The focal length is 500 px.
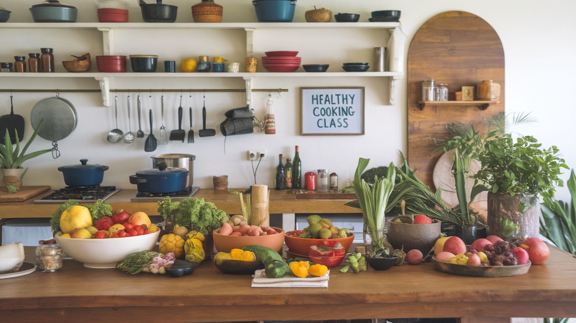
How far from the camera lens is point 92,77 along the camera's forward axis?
13.3ft

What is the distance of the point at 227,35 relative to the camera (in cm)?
402

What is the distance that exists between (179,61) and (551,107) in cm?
303

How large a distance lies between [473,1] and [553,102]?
1039 mm

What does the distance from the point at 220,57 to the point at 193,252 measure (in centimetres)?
242

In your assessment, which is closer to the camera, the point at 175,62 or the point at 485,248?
the point at 485,248

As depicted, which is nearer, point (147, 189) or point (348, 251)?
point (348, 251)

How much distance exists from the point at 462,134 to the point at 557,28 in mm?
1155

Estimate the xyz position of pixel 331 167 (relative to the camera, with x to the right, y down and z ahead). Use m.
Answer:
(0.36, 0.05, 4.11)

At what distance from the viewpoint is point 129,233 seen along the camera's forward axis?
177cm

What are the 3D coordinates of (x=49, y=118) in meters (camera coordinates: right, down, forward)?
(-1.91, -0.35, 4.00)

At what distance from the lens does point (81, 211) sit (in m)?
1.82

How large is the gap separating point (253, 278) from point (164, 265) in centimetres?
32

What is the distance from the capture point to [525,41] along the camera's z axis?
13.1 ft

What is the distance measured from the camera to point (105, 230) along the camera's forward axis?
1.79m

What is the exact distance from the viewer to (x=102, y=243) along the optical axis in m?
1.72

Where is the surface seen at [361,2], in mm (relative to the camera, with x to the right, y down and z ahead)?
(583, -1267, 3994)

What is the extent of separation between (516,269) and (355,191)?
0.62m

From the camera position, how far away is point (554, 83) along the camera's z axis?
13.3 ft

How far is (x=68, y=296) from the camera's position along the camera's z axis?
1.48 meters

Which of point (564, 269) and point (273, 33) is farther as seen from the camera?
point (273, 33)
